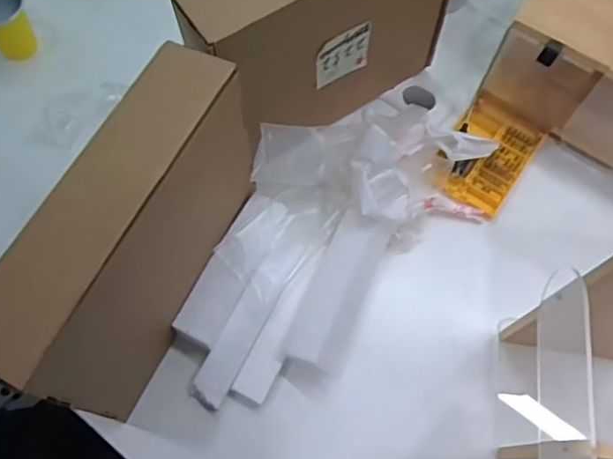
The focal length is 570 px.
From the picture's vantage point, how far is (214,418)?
67.0 cm

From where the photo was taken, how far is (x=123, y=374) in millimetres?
587

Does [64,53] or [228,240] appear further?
[64,53]

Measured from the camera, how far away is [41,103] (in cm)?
80.0

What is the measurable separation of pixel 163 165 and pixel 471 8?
24.71 inches

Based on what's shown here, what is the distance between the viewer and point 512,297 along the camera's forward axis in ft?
2.388

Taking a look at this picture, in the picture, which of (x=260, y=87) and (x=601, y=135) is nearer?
(x=260, y=87)

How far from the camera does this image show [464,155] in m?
0.742

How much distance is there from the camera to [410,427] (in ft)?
2.207

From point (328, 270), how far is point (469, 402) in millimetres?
229

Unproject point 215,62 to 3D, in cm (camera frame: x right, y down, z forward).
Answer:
(-8.2, -15.2, 51.1)

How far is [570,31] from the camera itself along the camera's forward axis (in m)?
0.670

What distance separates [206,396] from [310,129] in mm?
351

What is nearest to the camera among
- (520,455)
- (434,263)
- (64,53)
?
(520,455)

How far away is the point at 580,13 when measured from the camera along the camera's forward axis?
68.0 centimetres

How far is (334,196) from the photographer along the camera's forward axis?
0.770 m

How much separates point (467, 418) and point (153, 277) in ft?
1.304

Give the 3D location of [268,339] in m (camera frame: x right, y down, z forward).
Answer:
(-0.045, 0.131, 0.680)

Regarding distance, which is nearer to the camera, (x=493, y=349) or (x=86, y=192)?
(x=86, y=192)

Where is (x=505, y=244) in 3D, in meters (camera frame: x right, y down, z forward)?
(0.261, 0.019, 0.749)

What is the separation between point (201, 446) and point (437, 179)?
0.446 meters

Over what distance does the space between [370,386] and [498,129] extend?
0.403 metres

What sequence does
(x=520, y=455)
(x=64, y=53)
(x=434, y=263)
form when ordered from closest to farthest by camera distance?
(x=520, y=455)
(x=434, y=263)
(x=64, y=53)
